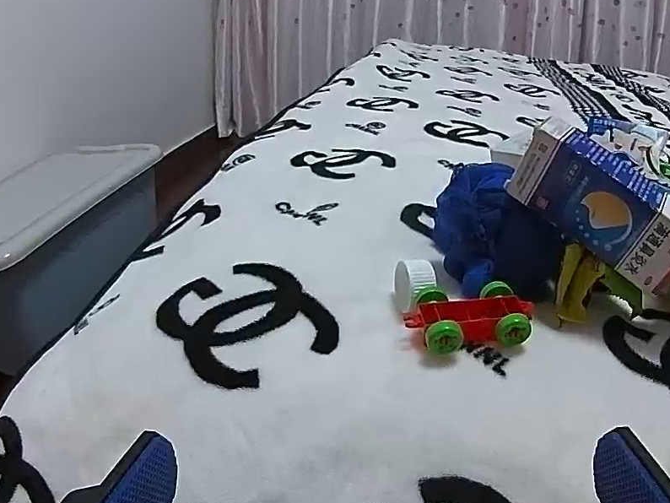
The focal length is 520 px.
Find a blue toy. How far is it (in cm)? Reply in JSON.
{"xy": [481, 219], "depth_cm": 32.0}
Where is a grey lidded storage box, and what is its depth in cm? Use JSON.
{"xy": [38, 236], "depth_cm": 84.0}
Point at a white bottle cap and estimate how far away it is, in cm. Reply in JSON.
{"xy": [415, 278], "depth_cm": 29.9}
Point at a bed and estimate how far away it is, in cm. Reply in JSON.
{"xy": [299, 422], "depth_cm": 25.3}
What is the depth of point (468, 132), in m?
0.655
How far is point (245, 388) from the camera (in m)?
0.266
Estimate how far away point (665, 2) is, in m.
1.866
